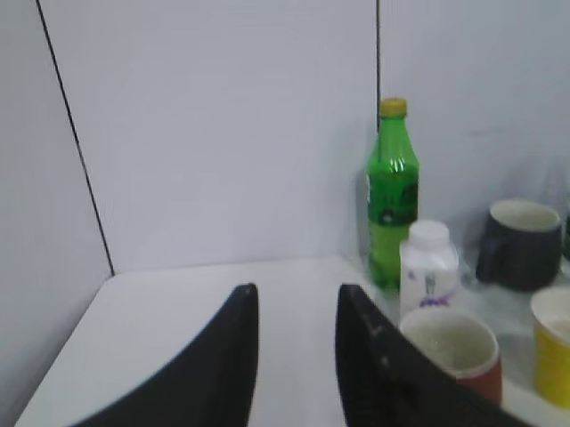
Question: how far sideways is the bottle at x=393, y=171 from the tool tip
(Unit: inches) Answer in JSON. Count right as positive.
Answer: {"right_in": 4.7}

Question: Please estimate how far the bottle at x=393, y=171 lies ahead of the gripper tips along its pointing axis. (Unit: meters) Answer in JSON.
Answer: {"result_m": 0.390}

